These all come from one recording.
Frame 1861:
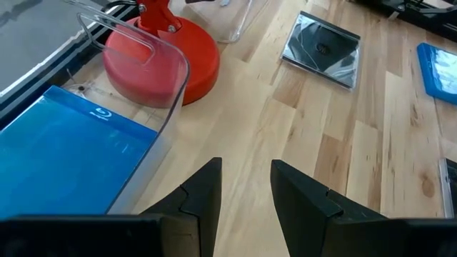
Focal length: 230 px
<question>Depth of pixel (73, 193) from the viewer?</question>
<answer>About 20.8cm</answer>
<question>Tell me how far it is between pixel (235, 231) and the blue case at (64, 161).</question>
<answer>About 18.1cm</answer>
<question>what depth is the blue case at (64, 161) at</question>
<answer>About 22.0cm</answer>
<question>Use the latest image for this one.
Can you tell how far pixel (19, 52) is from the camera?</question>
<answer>About 27.4cm</answer>
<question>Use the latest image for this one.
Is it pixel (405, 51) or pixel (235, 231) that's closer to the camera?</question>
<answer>Pixel (235, 231)</answer>
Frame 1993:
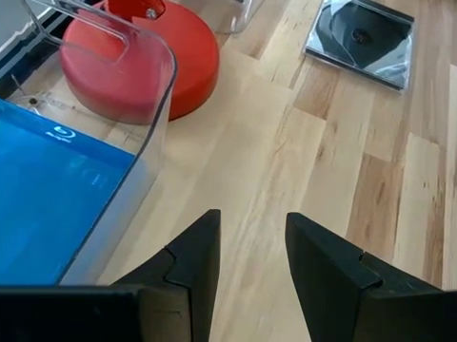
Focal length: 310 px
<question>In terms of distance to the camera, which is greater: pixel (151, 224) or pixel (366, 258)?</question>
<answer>Pixel (151, 224)</answer>
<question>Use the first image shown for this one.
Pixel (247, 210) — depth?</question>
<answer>About 24.6cm</answer>
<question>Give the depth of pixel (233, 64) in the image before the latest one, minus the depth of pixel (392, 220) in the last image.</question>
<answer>7.3cm</answer>
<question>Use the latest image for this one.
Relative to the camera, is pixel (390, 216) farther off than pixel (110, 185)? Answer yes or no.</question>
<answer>Yes</answer>
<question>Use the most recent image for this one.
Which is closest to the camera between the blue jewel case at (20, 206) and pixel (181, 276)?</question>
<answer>Pixel (181, 276)</answer>
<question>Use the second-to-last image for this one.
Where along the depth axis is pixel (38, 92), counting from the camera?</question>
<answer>About 24.7cm</answer>
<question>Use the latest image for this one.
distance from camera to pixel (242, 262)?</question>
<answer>About 23.9cm</answer>
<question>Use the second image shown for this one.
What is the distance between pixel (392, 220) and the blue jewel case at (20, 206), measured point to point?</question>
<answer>About 30.4cm</answer>
